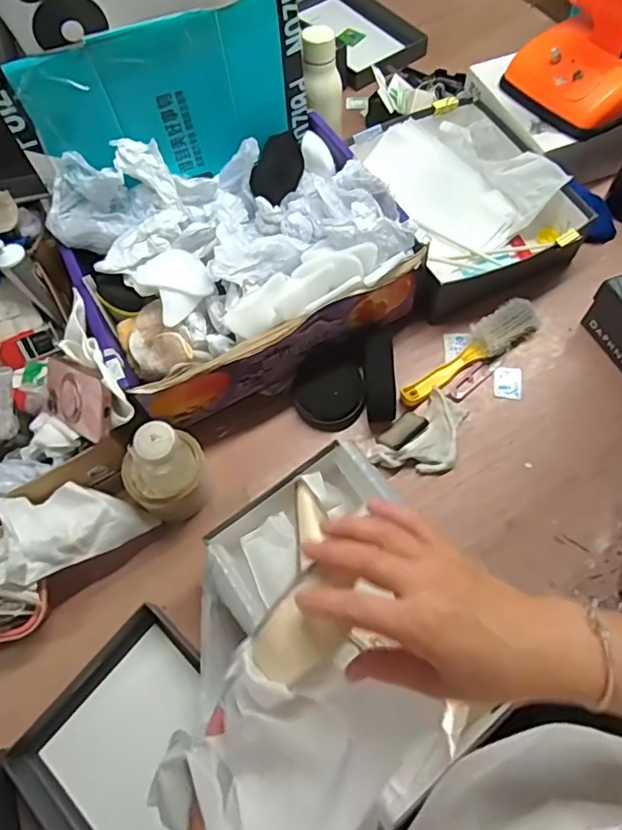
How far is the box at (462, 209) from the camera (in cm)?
85.9
